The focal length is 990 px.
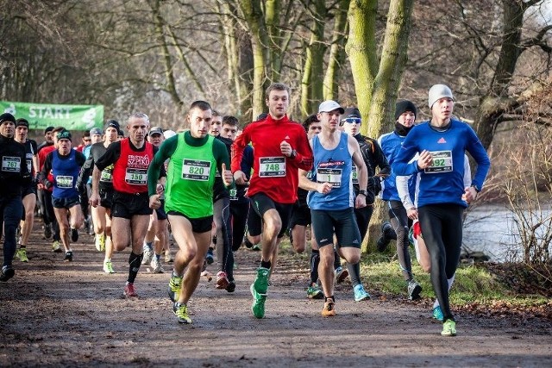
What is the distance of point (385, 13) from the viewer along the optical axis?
911 inches

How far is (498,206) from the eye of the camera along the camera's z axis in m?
18.5

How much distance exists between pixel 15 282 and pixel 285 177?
4.89m

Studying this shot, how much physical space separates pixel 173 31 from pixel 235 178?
22461mm

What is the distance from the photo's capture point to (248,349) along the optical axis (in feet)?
26.0

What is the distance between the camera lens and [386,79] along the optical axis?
50.0 ft

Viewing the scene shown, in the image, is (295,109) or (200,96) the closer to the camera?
(295,109)

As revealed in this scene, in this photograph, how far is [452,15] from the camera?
21.5 metres

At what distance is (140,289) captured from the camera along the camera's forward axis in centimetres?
1227

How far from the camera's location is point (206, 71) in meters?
39.8

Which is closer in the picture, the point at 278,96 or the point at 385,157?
the point at 278,96

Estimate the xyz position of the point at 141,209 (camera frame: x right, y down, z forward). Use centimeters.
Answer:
(-160, 31, 1182)

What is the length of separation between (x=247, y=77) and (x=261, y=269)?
16712mm

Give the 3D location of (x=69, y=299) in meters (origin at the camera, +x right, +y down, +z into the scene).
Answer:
(-2.37, 1.32, 11.34)

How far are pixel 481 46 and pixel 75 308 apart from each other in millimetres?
12825

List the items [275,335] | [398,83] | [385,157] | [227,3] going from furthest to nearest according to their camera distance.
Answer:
[227,3]
[398,83]
[385,157]
[275,335]

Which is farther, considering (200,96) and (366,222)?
(200,96)

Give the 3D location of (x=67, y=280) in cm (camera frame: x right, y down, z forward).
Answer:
(-282, 131, 1339)

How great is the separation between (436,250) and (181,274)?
2.43 metres

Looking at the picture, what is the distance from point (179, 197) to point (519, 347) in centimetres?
335

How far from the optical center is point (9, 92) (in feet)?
131

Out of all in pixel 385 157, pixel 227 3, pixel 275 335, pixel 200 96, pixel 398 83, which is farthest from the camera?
pixel 200 96

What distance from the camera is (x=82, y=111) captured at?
3309cm
